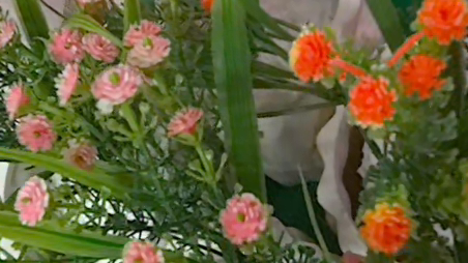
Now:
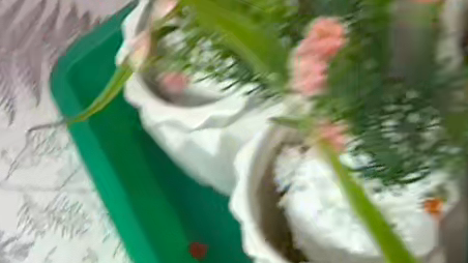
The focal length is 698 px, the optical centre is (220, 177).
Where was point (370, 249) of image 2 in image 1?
out of view
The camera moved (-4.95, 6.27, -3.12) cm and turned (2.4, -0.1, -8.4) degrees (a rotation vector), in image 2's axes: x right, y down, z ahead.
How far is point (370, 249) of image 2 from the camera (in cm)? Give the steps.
Match in image 1: out of view, so can't triangulate
Estimated depth: about 25.7 cm
